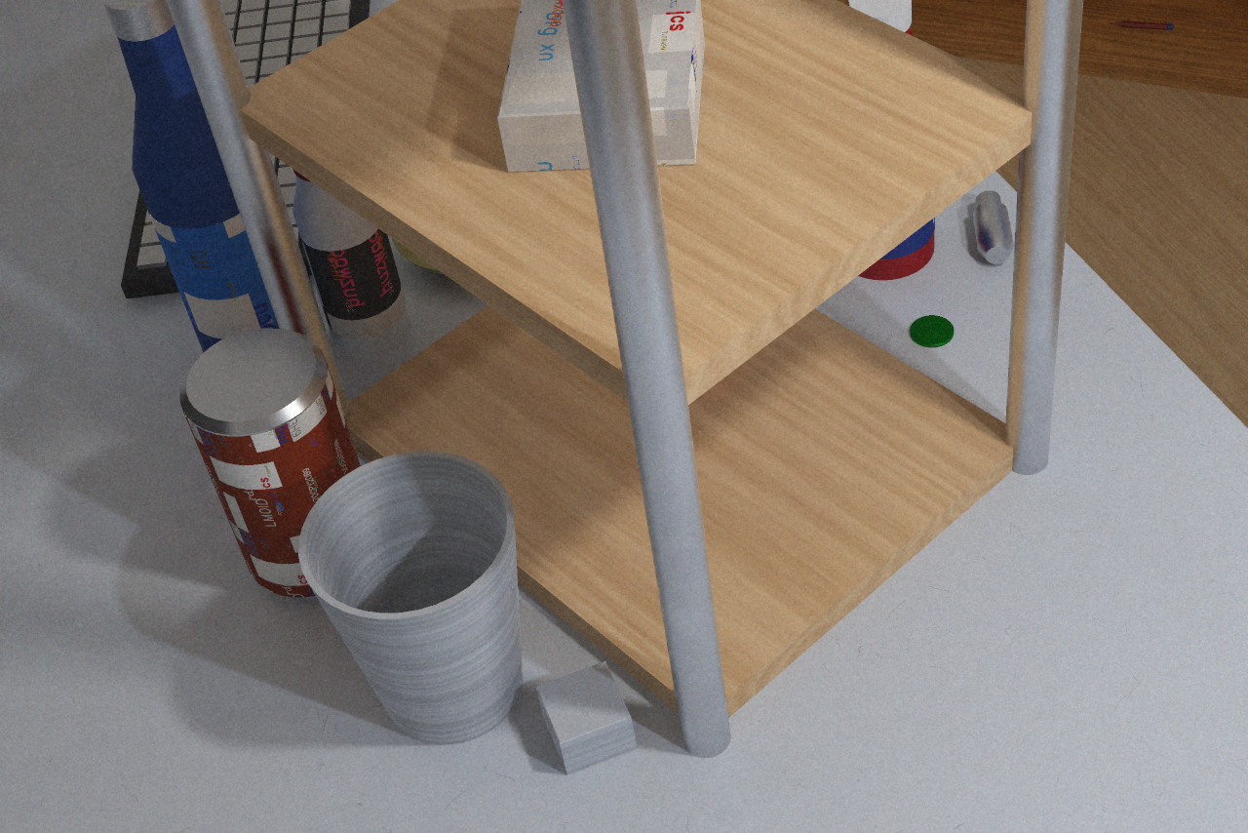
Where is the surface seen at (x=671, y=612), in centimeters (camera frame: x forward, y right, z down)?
(71.9, 1.8, 7.6)

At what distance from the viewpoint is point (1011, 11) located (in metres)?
2.704

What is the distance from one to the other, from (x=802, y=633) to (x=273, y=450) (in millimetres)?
245

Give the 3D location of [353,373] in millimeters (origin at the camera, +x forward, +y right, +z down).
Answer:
(981, -144, -23)

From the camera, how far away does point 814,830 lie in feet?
2.491

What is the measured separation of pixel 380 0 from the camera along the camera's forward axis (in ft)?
4.029

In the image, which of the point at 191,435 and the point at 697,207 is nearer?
the point at 697,207

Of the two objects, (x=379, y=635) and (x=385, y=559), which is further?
(x=385, y=559)

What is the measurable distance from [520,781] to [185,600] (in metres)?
0.202

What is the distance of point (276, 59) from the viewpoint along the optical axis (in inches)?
45.83

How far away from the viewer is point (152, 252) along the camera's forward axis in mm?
1044

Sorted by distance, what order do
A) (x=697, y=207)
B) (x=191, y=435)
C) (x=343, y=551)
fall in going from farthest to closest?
(x=191, y=435), (x=343, y=551), (x=697, y=207)

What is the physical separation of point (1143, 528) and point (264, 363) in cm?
40.7

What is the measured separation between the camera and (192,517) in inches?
36.28

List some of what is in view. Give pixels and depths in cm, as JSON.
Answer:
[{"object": "bottle", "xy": [351, 274], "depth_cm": 94.4}, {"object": "plug", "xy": [993, 227], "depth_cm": 97.4}]

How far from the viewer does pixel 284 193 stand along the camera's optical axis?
106.7 centimetres

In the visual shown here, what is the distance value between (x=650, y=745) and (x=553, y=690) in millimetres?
49

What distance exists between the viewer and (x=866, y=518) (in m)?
0.851
